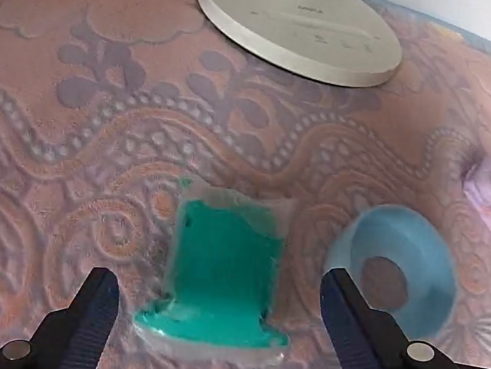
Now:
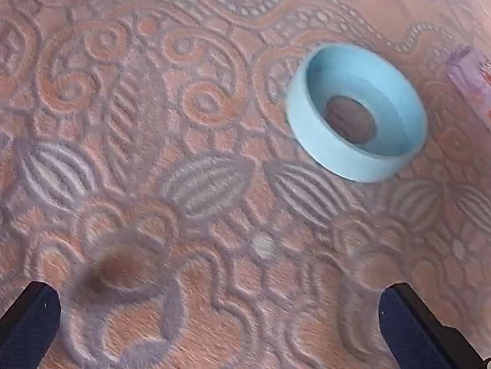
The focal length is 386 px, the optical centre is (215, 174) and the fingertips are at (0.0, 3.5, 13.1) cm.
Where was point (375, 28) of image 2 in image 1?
[394, 151]
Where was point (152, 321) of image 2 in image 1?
out of view
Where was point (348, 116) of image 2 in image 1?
[381, 279]
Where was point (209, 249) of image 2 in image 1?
out of view
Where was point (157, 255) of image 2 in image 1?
out of view
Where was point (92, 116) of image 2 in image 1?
[127, 343]
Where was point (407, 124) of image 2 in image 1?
[437, 281]
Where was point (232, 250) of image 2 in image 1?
out of view
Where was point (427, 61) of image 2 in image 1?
[444, 181]
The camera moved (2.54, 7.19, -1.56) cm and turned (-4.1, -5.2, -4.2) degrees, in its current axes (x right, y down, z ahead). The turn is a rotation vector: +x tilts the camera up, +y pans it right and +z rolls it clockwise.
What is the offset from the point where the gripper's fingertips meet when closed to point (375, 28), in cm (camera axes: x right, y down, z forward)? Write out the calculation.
Match in image 1: (394, 151)
Lens distortion: too large to triangulate
Estimated depth ≈ 21.5 cm
Right of the camera ≈ 10.1 cm
Down from the camera ≈ -9.2 cm
Offset = (right, down, depth) - fingertips = (10.1, -9.2, 21.5) - (0.0, 3.5, 13.1) = (10.1, -12.7, 8.4) cm
Between the fingers? no
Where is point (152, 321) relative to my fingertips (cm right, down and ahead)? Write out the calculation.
Match in image 1: out of view, so can't triangulate
Estimated depth ≈ 11.8 cm
Right of the camera ≈ -2.1 cm
Down from the camera ≈ 4.8 cm
Offset = (right, down, depth) - fingertips = (-2.1, 4.8, 11.8) - (0.0, 3.5, 13.1) = (-2.1, 1.3, -1.3) cm
Between the fingers? maybe
